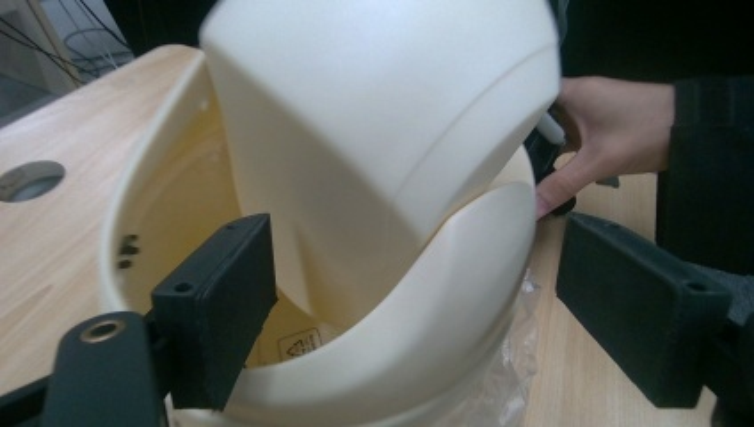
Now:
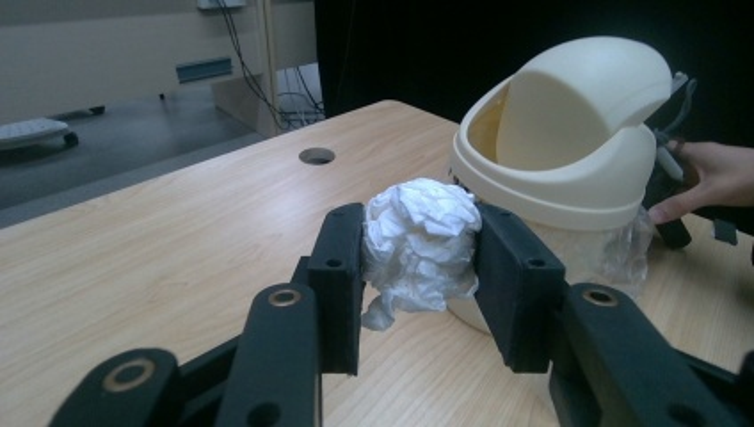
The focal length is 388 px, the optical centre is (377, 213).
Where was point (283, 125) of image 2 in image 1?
[85, 78]
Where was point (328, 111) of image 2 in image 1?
[137, 52]
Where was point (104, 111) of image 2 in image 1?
out of view
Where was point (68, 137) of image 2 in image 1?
out of view
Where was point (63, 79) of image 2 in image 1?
out of view
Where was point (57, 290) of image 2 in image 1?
out of view
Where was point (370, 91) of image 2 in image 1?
[187, 16]
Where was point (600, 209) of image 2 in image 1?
[438, 398]
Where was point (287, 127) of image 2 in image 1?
[94, 80]
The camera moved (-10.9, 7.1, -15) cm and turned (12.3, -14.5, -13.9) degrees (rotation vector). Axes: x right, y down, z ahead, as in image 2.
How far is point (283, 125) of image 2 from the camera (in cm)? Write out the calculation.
Same point in image 1: (85, 78)
Lens distortion: small
Without the rotation = (85, 78) rotated by (-12.3, 14.5, 13.9) degrees = (250, 134)
Parallax in x = 250 − 283 = -33 px
Pixels from centre = 250 − 377 = -127 px
Depth = (focal length × move right − pixels from centre × move ahead) ÷ parallax = (388 × (-10.9) − (-127) × (-15)) ÷ (-33) = (-4229.2 − 1905) ÷ (-33) = -6134.2 ÷ (-33) = 185.9 cm
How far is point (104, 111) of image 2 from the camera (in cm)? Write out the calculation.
Same point in image 1: out of view, so can't triangulate
Estimated depth ≈ 199.5 cm
